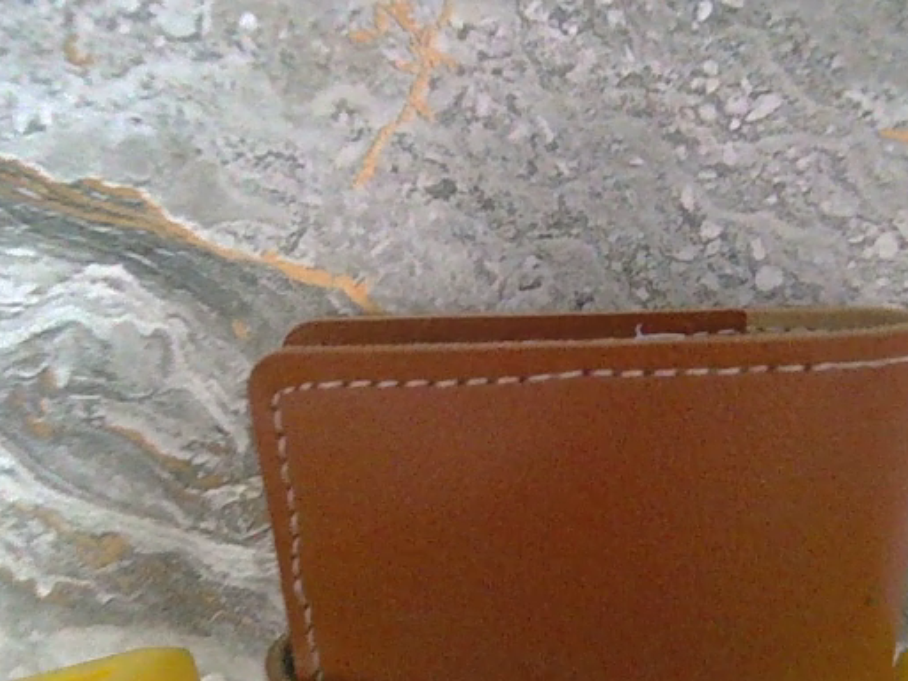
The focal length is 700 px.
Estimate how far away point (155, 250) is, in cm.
8.7
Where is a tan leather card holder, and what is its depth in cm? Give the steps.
Location: (591, 548)
Edges: (282, 579), (903, 579)
Apparent size = 903 - 282 = 621 px
True size ~ 7.0 cm
Depth = focal length * true size / apparent size = 700 * 7.0 / 621 = 7.9 cm
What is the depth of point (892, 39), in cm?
7.8
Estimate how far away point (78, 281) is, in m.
0.088
